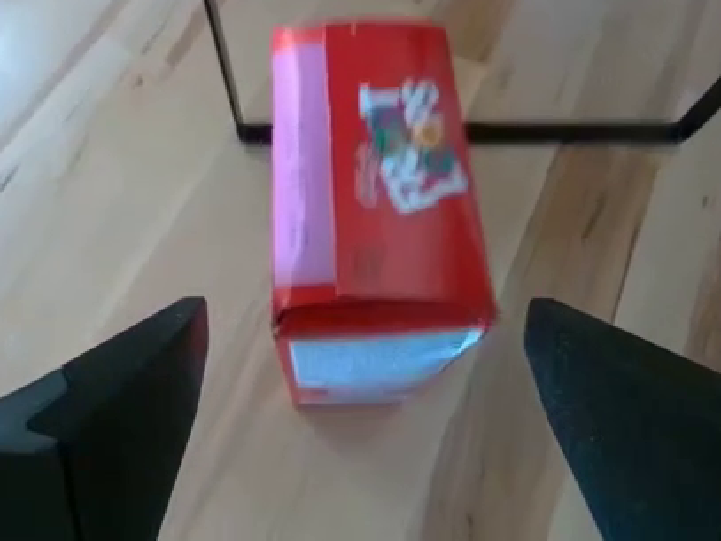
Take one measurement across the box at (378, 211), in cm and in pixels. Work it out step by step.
Real size ≈ 4.1 cm
Endpoints: (273, 211), (477, 211)
Apparent size = 477 - 273 = 204 px
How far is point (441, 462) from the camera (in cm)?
20.4
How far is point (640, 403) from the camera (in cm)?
7.5
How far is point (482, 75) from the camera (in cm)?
27.5
